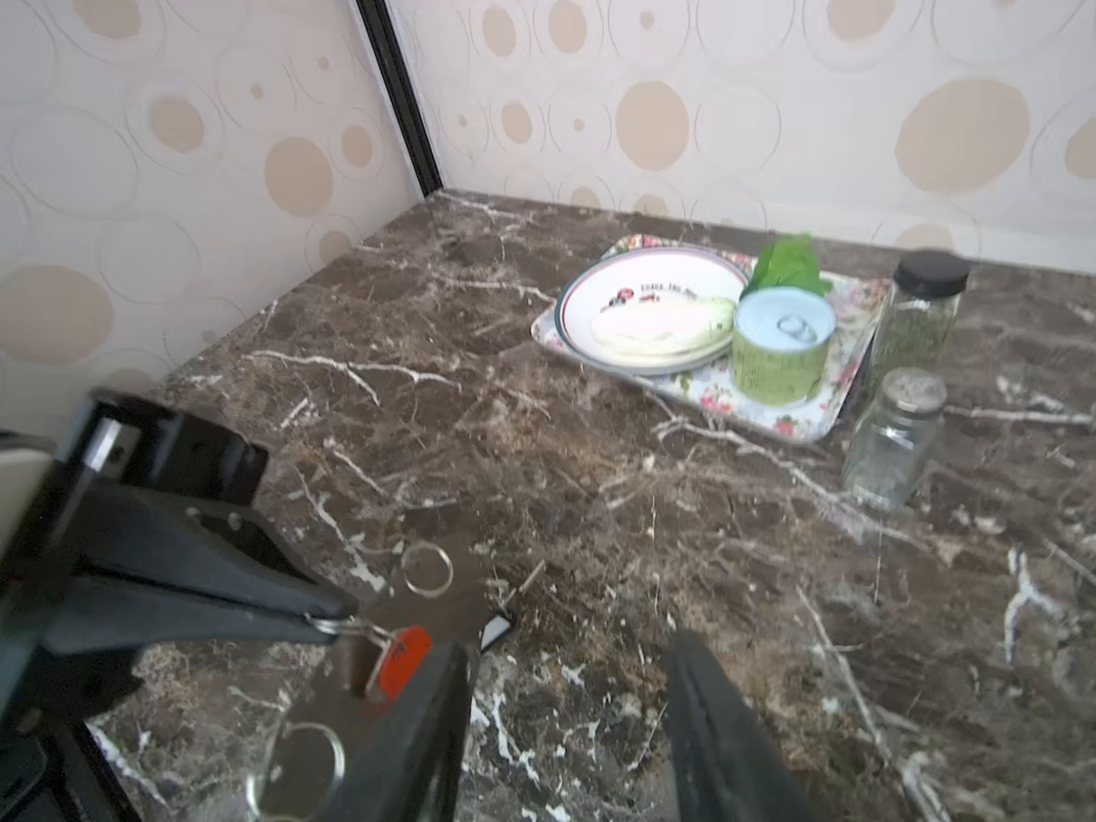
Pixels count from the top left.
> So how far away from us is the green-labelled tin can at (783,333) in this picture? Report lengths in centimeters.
It's about 38.7 cm away.
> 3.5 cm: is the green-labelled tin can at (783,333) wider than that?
Yes
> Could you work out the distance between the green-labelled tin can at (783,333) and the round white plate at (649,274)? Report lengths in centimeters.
About 20.5 cm.
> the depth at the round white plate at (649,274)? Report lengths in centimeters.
That's 56.2 cm.
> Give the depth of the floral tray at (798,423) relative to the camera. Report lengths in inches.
Roughly 15.8 in from the viewpoint.
